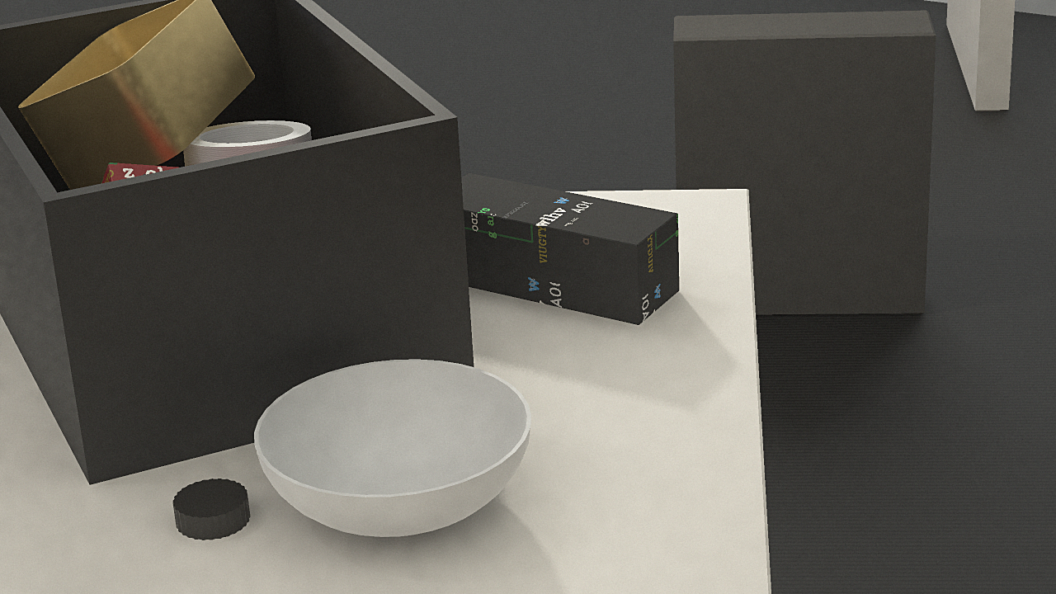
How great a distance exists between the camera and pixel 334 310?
150.7 cm

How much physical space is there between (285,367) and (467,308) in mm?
146

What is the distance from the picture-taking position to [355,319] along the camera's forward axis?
1.517 meters

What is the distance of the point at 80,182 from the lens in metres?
1.651

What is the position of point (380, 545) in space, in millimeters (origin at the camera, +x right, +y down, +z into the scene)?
(-99, 167, 1389)

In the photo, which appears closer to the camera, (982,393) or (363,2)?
(982,393)

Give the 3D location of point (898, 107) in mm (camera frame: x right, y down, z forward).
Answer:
(587, -300, 3281)

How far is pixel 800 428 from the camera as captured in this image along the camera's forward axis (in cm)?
312.1

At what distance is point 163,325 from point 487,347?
0.959 feet

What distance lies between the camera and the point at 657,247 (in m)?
1.664

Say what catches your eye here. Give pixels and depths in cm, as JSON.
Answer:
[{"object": "bin", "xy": [139, 91], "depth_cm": 159.4}, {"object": "cap", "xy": [211, 509], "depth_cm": 140.6}]

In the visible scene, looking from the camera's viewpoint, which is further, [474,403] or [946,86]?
[946,86]

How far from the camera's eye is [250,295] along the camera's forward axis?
1.474 m

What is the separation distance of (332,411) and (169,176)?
20.7 centimetres

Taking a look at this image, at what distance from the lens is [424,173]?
1.494 m

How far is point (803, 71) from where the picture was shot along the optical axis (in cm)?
326.6

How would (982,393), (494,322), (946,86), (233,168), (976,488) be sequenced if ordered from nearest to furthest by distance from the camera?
(233,168)
(494,322)
(976,488)
(982,393)
(946,86)

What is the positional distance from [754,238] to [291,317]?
1.984 metres
